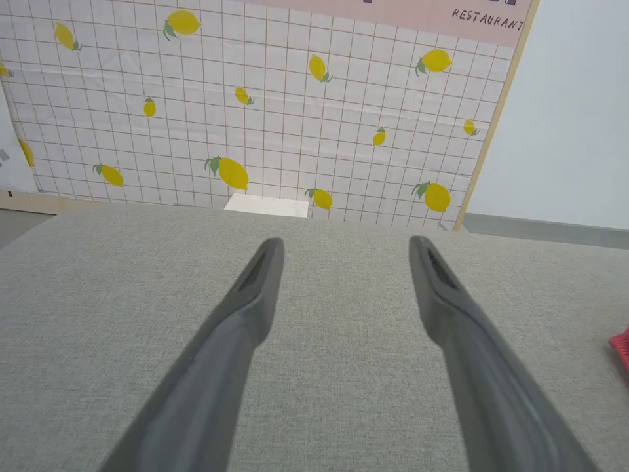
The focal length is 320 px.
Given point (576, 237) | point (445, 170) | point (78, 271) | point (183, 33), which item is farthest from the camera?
point (576, 237)

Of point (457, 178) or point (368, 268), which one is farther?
point (457, 178)

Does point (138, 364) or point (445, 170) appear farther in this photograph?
point (445, 170)

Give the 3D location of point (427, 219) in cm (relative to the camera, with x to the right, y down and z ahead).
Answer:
(34.7, -5.0, 96.8)

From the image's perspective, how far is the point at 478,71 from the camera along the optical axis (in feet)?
2.454

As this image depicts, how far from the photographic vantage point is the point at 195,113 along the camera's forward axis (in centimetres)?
83.2

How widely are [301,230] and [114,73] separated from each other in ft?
2.372

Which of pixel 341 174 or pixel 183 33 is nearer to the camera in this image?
pixel 183 33

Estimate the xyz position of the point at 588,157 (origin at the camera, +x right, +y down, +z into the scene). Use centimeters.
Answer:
(92.5, -26.4, 100.4)

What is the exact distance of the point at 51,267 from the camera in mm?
318

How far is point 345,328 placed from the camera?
0.876 feet

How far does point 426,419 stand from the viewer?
0.208 meters

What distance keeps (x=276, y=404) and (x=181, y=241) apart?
220 millimetres

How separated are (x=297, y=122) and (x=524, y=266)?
643mm

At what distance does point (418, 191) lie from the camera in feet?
3.022

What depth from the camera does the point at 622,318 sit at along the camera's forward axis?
0.301m

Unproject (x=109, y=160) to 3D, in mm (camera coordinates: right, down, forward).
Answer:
(-574, -211, 914)

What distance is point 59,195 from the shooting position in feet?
3.235

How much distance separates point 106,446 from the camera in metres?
0.185

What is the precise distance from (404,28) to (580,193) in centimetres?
89.0

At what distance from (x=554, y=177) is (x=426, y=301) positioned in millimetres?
1256

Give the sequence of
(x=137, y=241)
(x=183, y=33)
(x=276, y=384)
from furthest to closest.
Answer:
(x=183, y=33), (x=137, y=241), (x=276, y=384)

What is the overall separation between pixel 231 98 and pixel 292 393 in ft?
2.524
